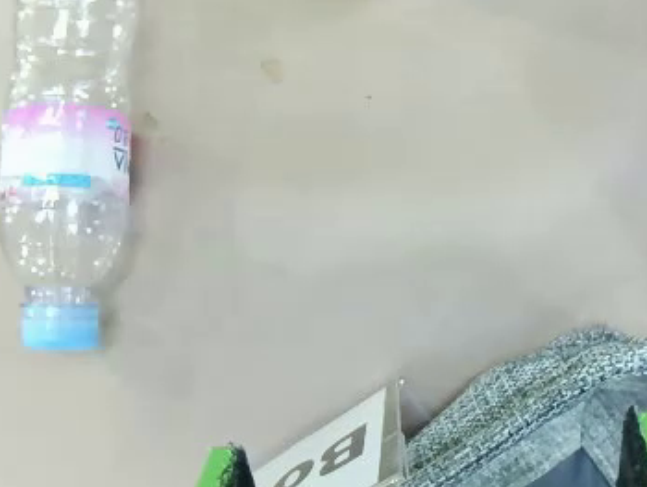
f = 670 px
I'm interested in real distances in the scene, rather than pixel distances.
| distance point (359, 245) to point (646, 243) | 10.8 centimetres |
| point (646, 243) depth | 22.6 centimetres |
| sensor-to-point (577, 336) distance | 22.5 centimetres |
